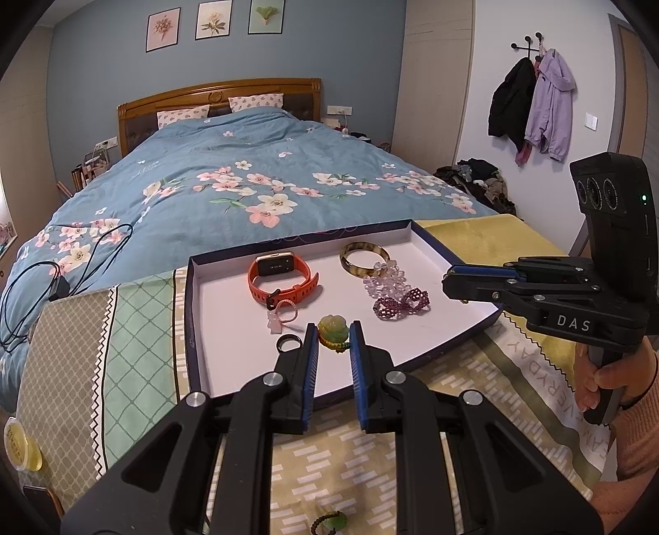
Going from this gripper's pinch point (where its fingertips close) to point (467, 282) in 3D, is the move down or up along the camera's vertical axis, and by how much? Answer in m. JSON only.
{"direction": "up", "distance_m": 0.023}

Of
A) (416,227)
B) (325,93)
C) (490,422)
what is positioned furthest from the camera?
(325,93)

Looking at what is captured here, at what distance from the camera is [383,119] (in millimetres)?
2306

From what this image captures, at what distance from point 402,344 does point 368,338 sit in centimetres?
3.3

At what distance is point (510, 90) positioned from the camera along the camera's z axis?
100.2cm

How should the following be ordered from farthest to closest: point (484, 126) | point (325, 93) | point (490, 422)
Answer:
point (325, 93)
point (484, 126)
point (490, 422)

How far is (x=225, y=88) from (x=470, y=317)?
2216 millimetres

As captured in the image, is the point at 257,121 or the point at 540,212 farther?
the point at 257,121

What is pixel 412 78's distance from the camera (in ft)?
6.183

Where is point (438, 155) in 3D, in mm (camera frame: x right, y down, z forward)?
(929, -965, 1943)

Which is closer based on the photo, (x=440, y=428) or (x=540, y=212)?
(x=440, y=428)

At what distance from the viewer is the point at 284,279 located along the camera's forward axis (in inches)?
10.80

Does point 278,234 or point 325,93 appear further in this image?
point 325,93

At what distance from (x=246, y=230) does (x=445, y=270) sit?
35.8cm

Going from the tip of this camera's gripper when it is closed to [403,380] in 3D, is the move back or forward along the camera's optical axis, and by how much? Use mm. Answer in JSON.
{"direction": "back", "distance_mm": 54}

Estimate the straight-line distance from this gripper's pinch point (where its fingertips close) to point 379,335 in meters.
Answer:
0.109

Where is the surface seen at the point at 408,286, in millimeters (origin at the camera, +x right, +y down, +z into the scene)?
(84, 23, 270)

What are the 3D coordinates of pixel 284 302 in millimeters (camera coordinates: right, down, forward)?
(-44, 34, 232)

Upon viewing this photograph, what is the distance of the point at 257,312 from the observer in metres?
0.235

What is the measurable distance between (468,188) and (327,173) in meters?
1.076

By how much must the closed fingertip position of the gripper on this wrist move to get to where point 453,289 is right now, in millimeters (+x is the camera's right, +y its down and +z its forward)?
(84, -18, 31)

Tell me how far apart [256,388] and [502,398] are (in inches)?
8.59

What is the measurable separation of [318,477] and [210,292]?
20.7 cm

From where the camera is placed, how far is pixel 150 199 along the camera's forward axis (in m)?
0.568

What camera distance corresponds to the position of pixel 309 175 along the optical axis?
2.808 feet

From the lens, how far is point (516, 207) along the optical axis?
1367 millimetres

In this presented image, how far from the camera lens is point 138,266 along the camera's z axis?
0.354 metres
